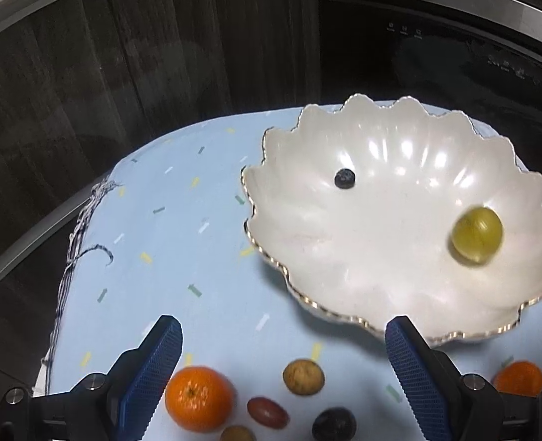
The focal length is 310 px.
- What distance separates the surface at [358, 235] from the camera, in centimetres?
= 27.2
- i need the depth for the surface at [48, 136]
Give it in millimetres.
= 368
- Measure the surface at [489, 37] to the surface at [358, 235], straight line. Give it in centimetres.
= 40.1
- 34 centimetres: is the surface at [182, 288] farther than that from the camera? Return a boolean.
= False
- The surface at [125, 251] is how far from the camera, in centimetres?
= 28.8
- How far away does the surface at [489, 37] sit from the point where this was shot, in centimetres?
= 32.6
